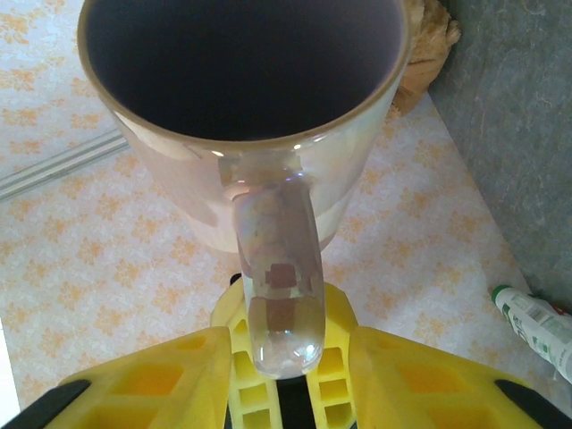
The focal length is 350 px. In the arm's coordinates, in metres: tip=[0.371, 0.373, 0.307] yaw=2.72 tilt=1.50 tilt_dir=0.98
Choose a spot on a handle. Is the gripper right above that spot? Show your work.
Handle: at (277, 277)
Going straight down, the gripper lands: right of the picture
Error right in the picture: about -0.022 m
Error up in the picture: about 0.009 m
Picture right, in the arm's axes = (cos(yaw), sin(yaw)) = (cos(2.72), sin(2.72)) = (-0.912, 0.409)
Picture up, in the arm's axes = (-sin(yaw), cos(yaw)) = (-0.409, -0.912)
Move = error right * picture right + error up * picture up = -0.022 * (-0.912, 0.409) + 0.009 * (-0.409, -0.912) = (0.016, -0.017) m
Target = tip + move = (0.371, 0.373) + (0.016, -0.017) = (0.387, 0.356) m
Distance to move = sqrt(0.016^2 + (-0.017)^2) = 0.023 m
Lined up (within 0.02 m)? 0.023 >= 0.02, so no
